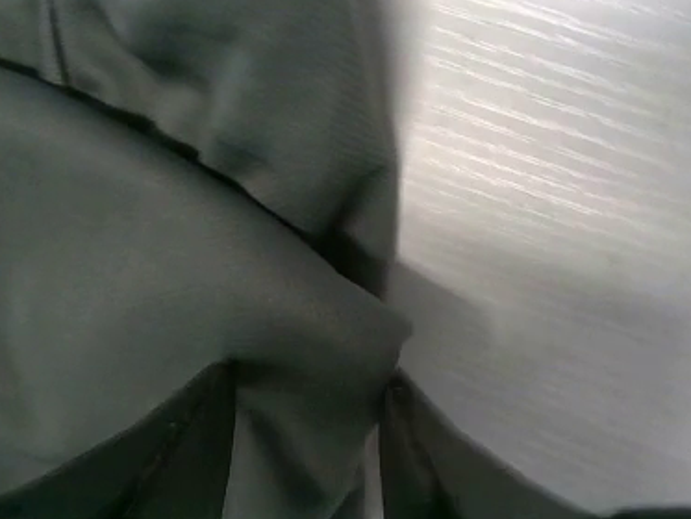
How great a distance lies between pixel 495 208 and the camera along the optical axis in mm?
139

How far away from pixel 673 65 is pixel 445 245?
0.05 m

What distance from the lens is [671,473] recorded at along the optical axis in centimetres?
14.0

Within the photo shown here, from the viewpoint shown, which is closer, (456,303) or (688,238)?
(688,238)

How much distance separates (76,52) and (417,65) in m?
0.08

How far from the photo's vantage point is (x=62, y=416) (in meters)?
0.18

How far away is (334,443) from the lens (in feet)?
0.48

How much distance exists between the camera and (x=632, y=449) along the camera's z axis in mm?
142

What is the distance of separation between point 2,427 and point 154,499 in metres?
0.13

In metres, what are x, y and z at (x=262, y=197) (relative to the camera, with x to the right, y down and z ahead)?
(-0.017, -0.012, 0.146)

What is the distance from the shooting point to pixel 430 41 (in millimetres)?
134

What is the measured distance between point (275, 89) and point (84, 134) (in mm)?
49

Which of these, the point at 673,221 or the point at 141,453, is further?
the point at 673,221

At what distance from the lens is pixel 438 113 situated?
0.14 m

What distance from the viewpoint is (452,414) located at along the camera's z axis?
0.524 feet

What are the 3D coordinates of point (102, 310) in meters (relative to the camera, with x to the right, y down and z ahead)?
(-0.055, 0.012, 0.163)

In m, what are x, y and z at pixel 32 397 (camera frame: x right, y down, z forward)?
(-0.080, 0.035, 0.182)

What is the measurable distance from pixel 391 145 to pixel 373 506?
0.09 metres

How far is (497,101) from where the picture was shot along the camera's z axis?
0.432 feet

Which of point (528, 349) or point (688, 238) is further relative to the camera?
point (528, 349)

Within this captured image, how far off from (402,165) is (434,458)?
68mm

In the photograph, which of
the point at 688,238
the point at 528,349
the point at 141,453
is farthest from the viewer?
the point at 528,349

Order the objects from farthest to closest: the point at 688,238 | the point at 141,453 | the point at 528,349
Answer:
the point at 528,349 > the point at 688,238 > the point at 141,453
